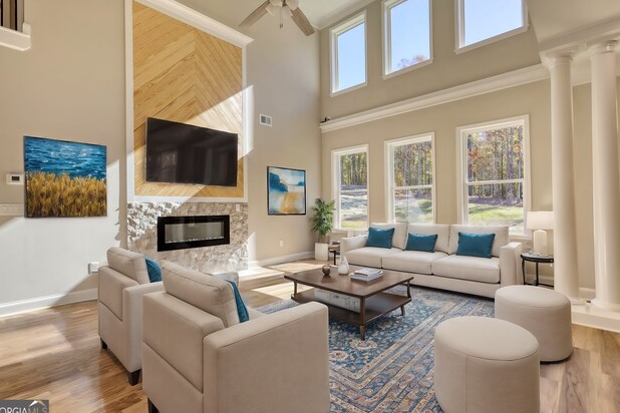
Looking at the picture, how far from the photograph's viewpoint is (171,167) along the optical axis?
476 centimetres

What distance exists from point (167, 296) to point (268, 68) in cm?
567

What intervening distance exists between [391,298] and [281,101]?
4.81 metres

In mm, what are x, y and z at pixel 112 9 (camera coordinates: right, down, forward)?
(-2770, -2767, 4209)

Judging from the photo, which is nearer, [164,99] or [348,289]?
[348,289]

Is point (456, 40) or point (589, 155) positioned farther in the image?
point (456, 40)

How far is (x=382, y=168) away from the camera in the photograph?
6359 millimetres

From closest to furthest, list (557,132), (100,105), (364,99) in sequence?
1. (557,132)
2. (100,105)
3. (364,99)

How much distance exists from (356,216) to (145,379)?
5.67 metres

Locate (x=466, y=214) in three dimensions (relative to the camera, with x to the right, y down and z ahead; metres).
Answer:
(2.69, 0.13, 5.26)

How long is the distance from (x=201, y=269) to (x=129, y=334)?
3149 millimetres

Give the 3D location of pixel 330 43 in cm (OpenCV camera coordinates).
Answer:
(50, -398, 739)

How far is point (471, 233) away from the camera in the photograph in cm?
463

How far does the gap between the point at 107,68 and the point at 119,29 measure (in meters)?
0.64

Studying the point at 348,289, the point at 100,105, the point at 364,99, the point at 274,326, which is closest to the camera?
the point at 274,326

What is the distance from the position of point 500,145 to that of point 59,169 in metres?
6.30

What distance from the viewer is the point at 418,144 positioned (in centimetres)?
592

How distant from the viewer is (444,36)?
18.2 ft

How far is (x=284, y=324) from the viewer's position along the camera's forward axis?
57.1 inches

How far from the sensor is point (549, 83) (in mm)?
4380

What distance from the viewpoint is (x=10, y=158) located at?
3.40 metres

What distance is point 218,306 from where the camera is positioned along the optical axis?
143cm

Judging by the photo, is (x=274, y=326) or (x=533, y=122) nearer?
(x=274, y=326)
